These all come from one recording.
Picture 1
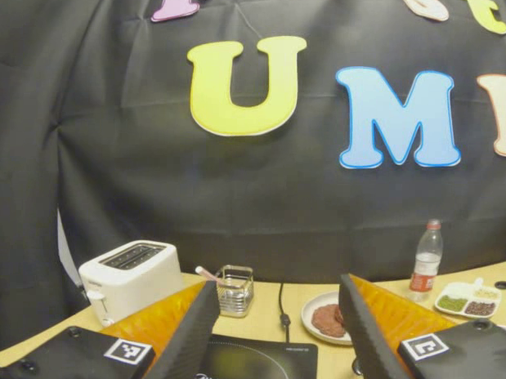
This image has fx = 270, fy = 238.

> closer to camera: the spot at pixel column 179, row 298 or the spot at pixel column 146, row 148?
spot at pixel column 179, row 298
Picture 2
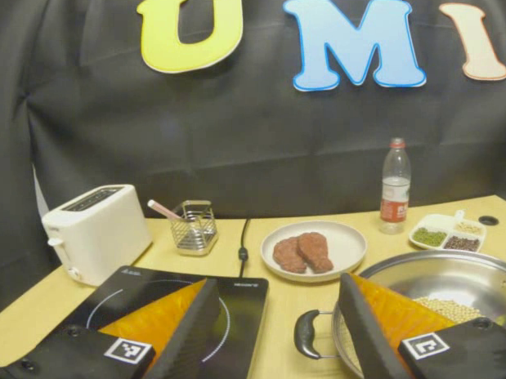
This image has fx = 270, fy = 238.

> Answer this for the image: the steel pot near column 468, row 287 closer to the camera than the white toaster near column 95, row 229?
yes
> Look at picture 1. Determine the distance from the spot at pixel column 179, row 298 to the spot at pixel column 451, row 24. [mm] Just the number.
1094
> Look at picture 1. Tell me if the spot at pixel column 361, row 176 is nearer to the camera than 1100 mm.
yes
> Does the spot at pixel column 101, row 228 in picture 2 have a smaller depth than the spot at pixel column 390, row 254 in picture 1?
yes
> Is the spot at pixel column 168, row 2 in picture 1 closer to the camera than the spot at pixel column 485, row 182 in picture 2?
no
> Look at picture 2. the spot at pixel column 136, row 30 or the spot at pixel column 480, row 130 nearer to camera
spot at pixel column 480, row 130
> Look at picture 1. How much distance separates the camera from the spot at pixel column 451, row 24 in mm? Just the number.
527
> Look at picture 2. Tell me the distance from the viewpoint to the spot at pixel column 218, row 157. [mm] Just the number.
685
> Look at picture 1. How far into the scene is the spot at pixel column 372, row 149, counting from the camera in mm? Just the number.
629
